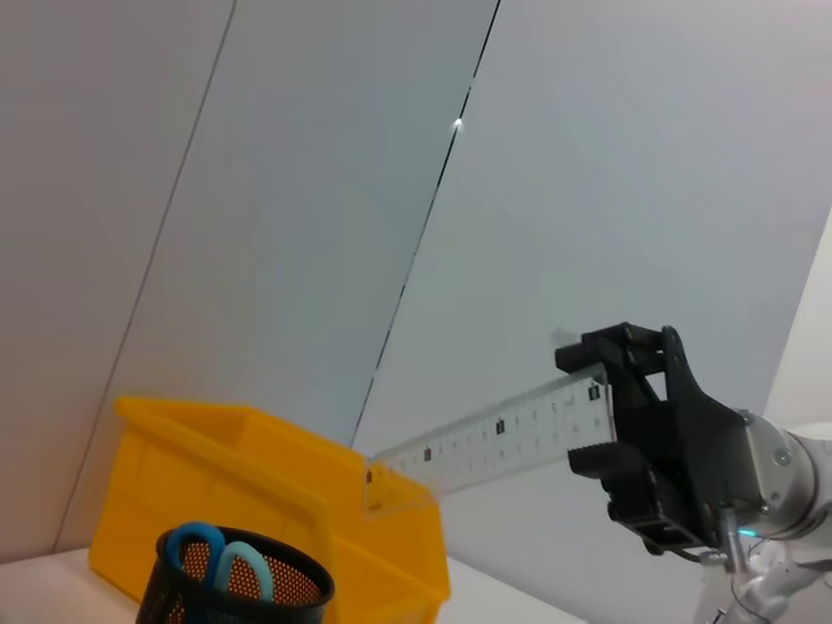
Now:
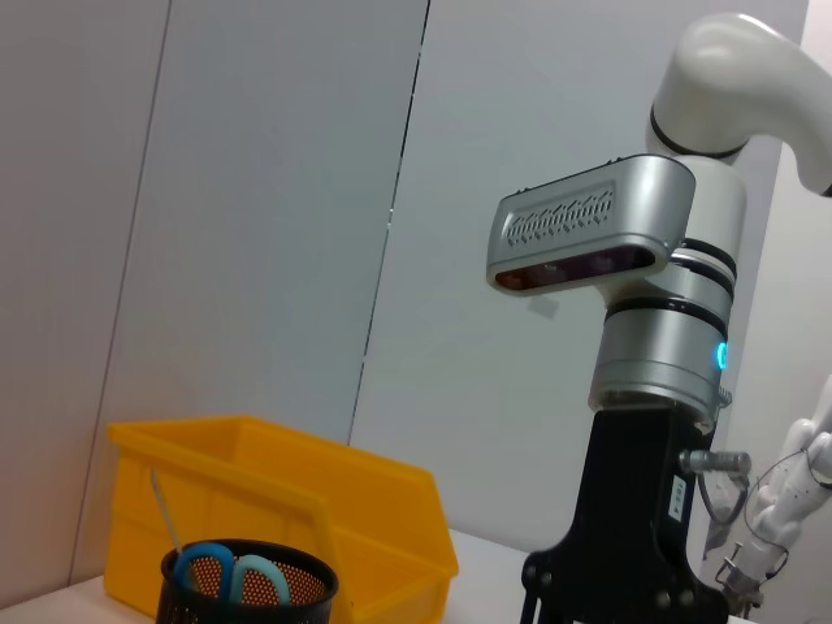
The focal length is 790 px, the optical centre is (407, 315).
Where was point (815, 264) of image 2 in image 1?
out of view
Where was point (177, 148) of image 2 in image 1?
[225, 129]
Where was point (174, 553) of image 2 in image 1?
[170, 533]
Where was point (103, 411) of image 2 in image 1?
[113, 381]
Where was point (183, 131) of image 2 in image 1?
[234, 113]
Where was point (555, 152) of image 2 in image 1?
[597, 188]
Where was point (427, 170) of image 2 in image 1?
[465, 189]
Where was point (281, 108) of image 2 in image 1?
[332, 105]
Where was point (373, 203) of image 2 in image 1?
[408, 214]
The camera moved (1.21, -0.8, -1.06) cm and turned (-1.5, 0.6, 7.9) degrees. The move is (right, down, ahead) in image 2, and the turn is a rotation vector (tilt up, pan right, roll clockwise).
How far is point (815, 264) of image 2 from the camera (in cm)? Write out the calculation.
In image 1: out of view, so can't triangulate
Estimated depth: about 237.9 cm
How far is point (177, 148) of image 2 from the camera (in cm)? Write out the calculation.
In image 1: (225, 129)
Lens distortion: small
Corrected for the turn = (225, 129) rotated by (1.5, -0.6, -7.9) degrees = (190, 134)
Parallax in y = 134 - 148 = -14 px
Pixels from centre = 134 - 315 = -181 px
Depth = (focal length * move down - pixels from centre * move ahead) / parallax = (790 * (-0.8) - (-181) * (-1.06)) / (-14) = (-632 - 191.86) / (-14) = -823.86 / (-14) = 58.8 cm
